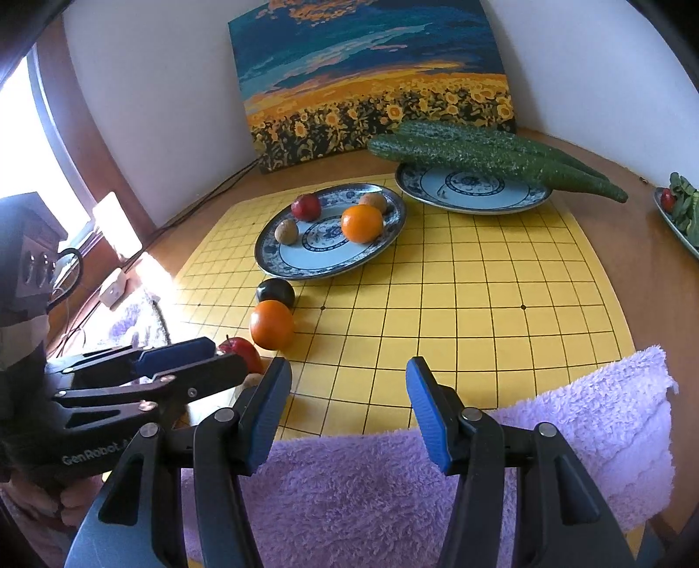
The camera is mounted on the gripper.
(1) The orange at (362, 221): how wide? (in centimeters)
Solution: 3.4 cm.
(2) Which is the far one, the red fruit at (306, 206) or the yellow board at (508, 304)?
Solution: The red fruit.
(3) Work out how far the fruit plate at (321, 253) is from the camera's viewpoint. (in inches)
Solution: 9.2 in.
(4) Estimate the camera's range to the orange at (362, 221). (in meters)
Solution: 0.204 m.
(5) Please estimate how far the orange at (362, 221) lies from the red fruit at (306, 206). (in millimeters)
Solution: 84 mm.
